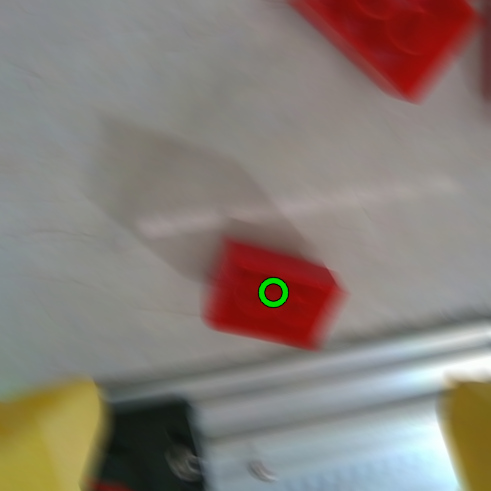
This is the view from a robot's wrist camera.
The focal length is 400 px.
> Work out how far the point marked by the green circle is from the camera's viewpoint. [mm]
162 millimetres
